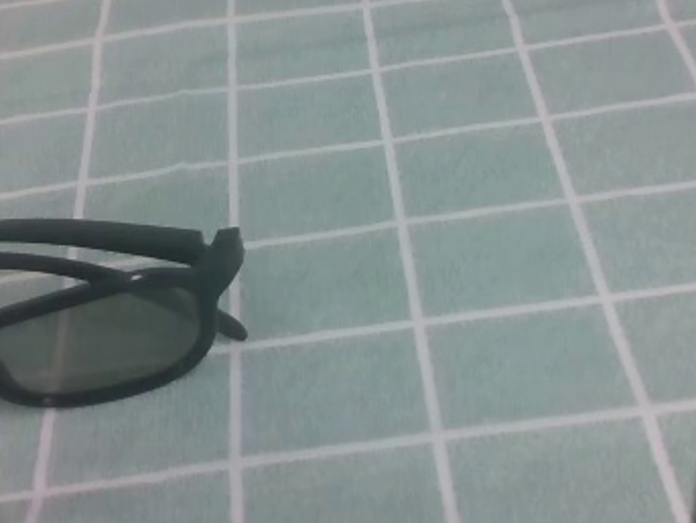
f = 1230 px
Can you tell how far the spot at pixel <92, 53> is from the camera? [inches] A rough figure will do. Leave out the unit. 17
How much distance separates the camera from the spot at pixel <118, 272>? [inches] A rough figure will do. Leave out the unit. 13
What is the depth value of the spot at pixel <210, 102>? [inches] A rough figure will do. Leave out the unit. 16
What's the range from the camera to the spot at pixel <287, 203>? [inches] A rough figure will do. Leave out the unit. 14
Looking at this photo, what's the depth of the spot at pixel <319, 465>? [inches] A rough figure will do. Leave out the unit. 11
